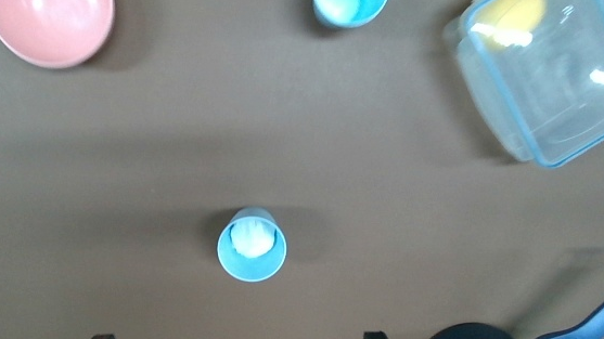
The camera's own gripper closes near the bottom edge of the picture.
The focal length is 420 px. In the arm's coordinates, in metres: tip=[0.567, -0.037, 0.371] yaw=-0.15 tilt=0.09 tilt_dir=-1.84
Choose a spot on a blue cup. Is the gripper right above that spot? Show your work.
Blue cup: at (251, 249)
Spot straight below the gripper: (260, 173)
Error right in the image ≈ -0.013 m
Error up in the image ≈ -0.092 m
Image right, in the arm's axes = (cos(yaw), sin(yaw)) = (cos(-0.15), sin(-0.15)) = (0.989, -0.149)
Image up, in the arm's axes = (-sin(yaw), cos(yaw)) = (0.149, 0.989)
Move = error right × image right + error up × image up = -0.013 × (0.989, -0.149) + (-0.092) × (0.149, 0.989) = (-0.027, -0.089) m
Goal = tip + move = (0.567, -0.037) + (-0.027, -0.089) = (0.540, -0.126) m
Length of the move = √((-0.027)² + (-0.089)²) = 0.093 m
Lined up (within 0.02 m)? 0.093 ≥ 0.02, so no
